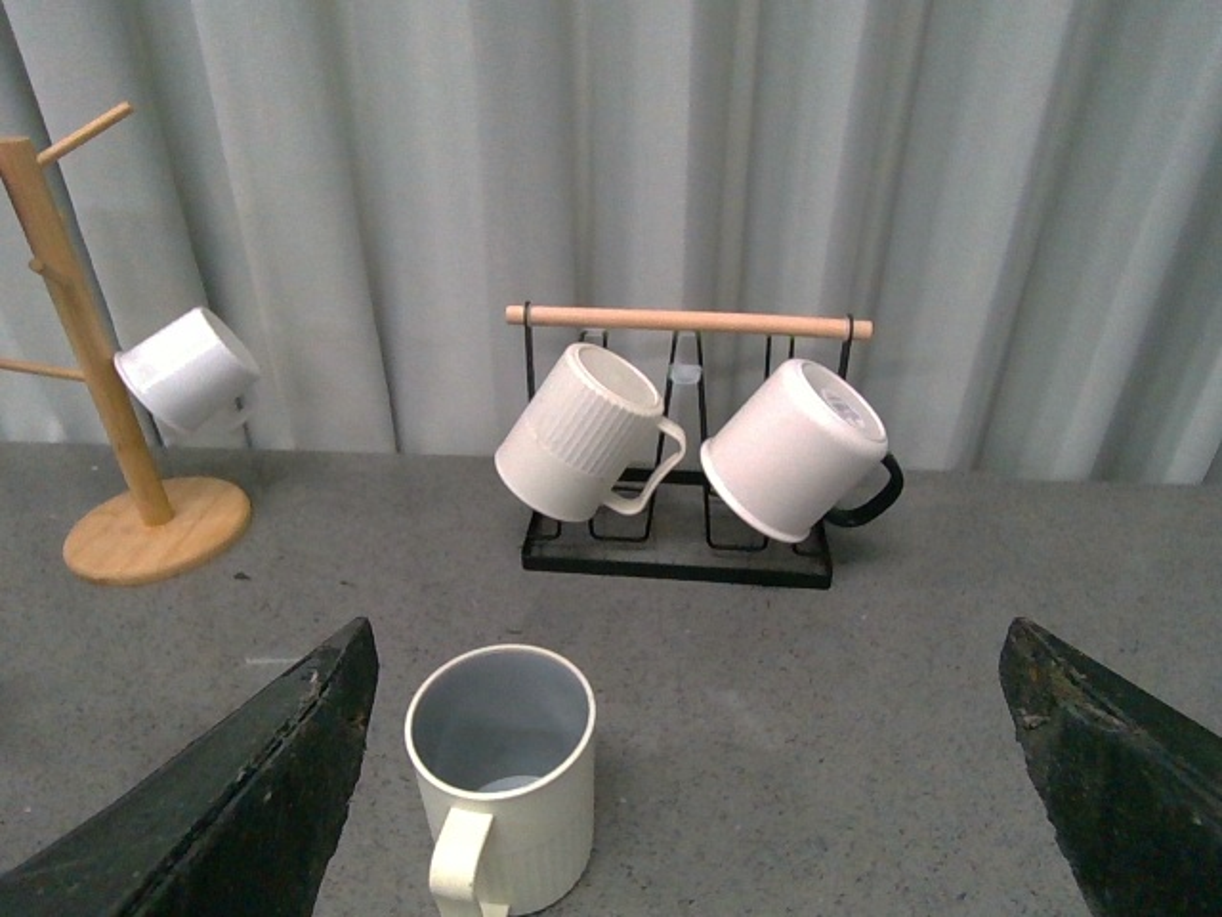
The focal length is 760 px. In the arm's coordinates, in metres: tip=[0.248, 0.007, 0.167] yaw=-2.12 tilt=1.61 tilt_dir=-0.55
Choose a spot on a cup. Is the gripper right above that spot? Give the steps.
Cup: at (499, 726)
Going straight down, the gripper lands: below the image
Gap right in the image ≈ -0.072 m
Gap up in the image ≈ 0.203 m
Image right, in the arm's axes = (cos(yaw), sin(yaw)) = (cos(-2.12), sin(-2.12)) = (-0.522, -0.853)
Image up, in the arm's axes = (-sin(yaw), cos(yaw)) = (0.853, -0.522)
Move = gap right × image right + gap up × image up = -0.072 × (-0.522, -0.853) + 0.203 × (0.853, -0.522) = (0.211, -0.045) m
Goal = tip + move = (0.248, 0.007) + (0.211, -0.045) = (0.459, -0.038) m
Length of the move = √(0.211² + (-0.045)²) = 0.216 m
Lined up (within 0.02 m)? 0.216 ≥ 0.02, so no
